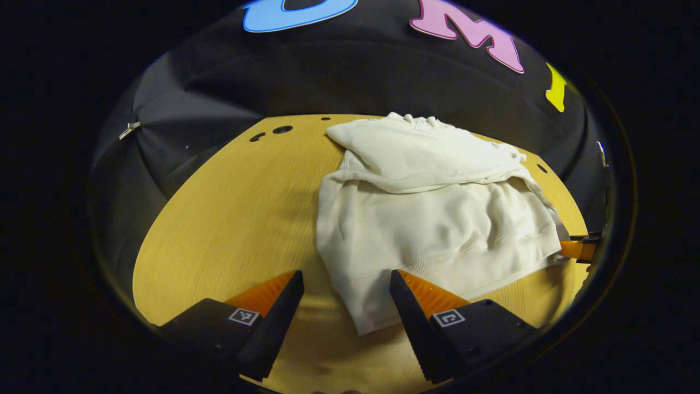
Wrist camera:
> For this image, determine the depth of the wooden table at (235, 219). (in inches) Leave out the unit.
7.7
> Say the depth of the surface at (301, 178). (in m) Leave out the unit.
0.251
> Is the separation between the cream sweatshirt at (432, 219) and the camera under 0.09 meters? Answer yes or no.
no
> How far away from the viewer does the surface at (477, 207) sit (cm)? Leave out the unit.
19.0
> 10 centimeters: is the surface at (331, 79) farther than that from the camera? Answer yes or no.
yes
